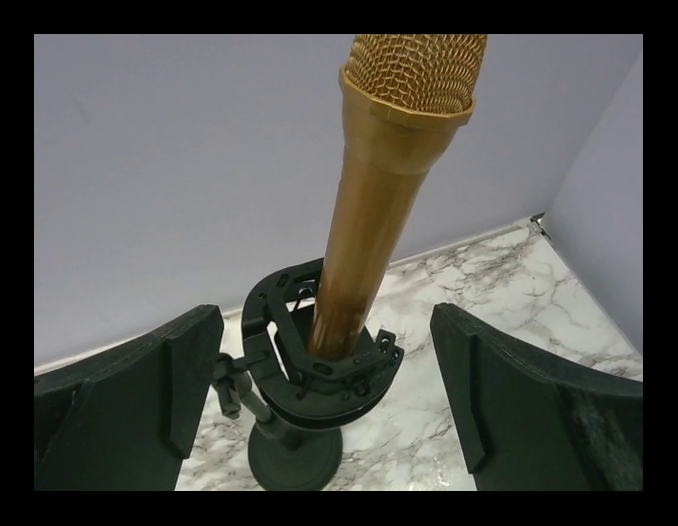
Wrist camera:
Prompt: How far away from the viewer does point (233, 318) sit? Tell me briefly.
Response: It's roughly 0.535 m from the lens.

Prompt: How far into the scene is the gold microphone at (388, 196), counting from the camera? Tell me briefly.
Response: Somewhere near 0.138 m.

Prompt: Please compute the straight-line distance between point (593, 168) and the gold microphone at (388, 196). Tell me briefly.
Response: Roughly 0.498 m.

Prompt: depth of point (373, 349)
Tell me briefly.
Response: I'd say 0.208 m.

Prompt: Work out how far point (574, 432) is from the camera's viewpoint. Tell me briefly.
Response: 0.060 m from the camera.

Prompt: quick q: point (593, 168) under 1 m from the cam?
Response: yes

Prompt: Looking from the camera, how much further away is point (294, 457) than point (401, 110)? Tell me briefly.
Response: 0.303 m behind.

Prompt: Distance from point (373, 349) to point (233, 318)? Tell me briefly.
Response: About 0.370 m, straight-line.

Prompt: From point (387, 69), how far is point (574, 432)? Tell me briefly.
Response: Close to 0.100 m.

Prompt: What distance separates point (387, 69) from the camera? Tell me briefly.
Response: The depth is 0.108 m.

